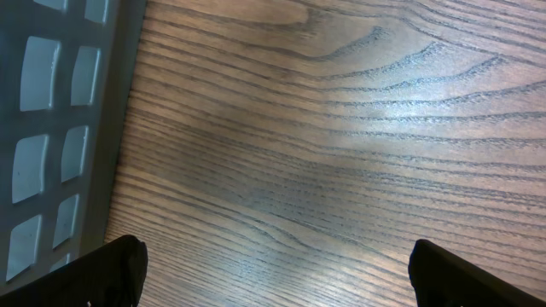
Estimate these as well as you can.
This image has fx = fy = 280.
Estimate the sideways and vertical offset of the grey basket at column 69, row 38 from the gripper's line of sight.
Left: 7.7 cm, then up: 6.6 cm
